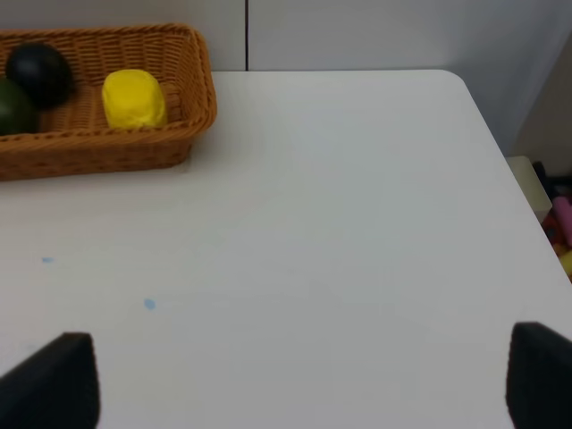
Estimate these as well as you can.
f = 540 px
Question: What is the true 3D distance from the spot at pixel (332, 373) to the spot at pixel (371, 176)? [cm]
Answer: Approximately 22.8 cm.

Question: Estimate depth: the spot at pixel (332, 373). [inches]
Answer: Approximately 16.0 in.

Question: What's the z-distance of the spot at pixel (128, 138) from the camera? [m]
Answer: Approximately 0.477 m.

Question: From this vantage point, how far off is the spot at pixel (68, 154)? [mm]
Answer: Approximately 497 mm.

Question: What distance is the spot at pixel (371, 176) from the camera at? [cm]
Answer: Approximately 55.9 cm.

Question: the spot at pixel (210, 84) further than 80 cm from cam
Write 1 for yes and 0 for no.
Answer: 0

